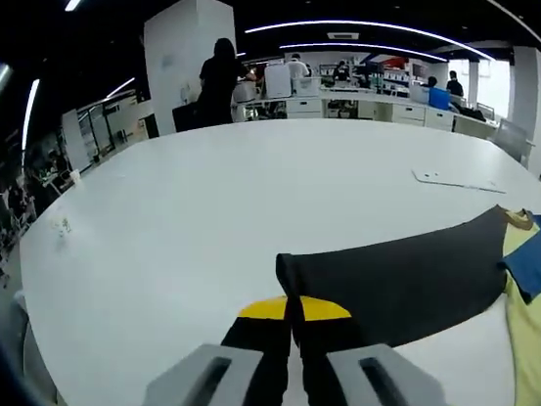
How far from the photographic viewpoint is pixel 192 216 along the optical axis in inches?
13.77

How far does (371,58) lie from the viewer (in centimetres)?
468.5

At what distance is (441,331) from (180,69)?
2864mm

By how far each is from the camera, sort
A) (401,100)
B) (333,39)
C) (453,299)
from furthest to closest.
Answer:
(333,39) > (401,100) > (453,299)

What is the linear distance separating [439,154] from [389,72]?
19.138ft

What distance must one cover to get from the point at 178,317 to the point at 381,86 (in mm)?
6222

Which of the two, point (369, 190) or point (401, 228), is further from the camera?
point (369, 190)

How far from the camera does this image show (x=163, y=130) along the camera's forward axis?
96.56 inches

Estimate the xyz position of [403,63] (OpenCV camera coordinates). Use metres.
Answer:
(4.002, -4.507, 4.361)

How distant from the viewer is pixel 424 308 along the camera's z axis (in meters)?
0.14

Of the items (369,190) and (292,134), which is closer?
(369,190)

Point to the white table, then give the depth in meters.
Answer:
(213, 205), 0.369 meters

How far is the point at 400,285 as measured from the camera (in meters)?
0.17

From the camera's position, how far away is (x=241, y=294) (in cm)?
20.7

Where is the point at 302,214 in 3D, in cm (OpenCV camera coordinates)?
(4.9, 1.8, 31.1)

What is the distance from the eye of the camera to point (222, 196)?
395 millimetres

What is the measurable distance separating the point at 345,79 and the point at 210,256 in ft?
20.21

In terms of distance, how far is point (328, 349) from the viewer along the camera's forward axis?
0.06m
